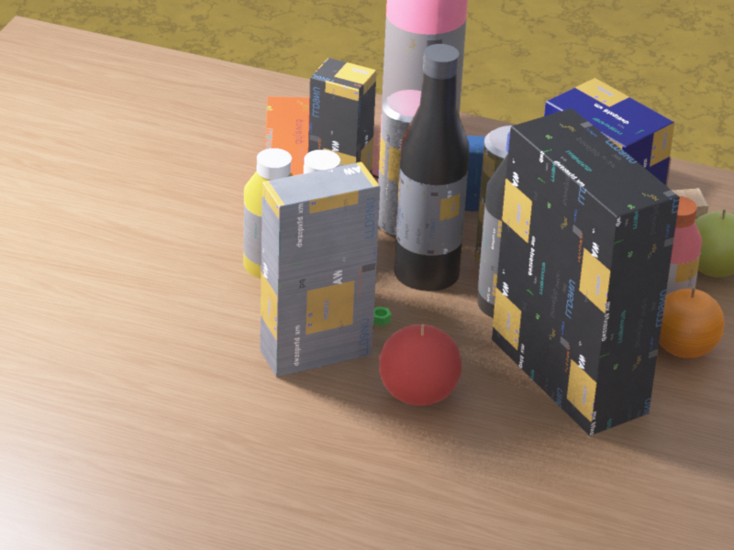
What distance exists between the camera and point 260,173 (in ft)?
6.668

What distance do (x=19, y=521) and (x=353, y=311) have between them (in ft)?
1.122

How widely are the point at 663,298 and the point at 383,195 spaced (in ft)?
1.140

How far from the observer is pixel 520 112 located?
362.9 centimetres

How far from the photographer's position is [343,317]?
1.959 metres

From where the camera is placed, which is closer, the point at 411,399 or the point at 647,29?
the point at 411,399

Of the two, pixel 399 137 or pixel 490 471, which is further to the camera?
pixel 399 137

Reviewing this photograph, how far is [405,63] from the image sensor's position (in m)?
2.173

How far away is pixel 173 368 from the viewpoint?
197.2cm

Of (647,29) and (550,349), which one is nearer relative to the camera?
(550,349)

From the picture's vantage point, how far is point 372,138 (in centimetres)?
205.3

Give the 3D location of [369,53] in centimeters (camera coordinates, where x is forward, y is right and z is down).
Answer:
(375.7, 0.4, -36.1)

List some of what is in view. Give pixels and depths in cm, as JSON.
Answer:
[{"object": "nut", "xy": [382, 316], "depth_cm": 202.8}]

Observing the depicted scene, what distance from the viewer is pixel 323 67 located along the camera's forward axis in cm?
201.4

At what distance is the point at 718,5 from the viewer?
3932 millimetres

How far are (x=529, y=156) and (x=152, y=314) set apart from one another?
38.1 centimetres

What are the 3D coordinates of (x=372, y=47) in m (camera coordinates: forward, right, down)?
(3.774, 0.008, -0.373)

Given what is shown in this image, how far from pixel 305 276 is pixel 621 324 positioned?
265 millimetres
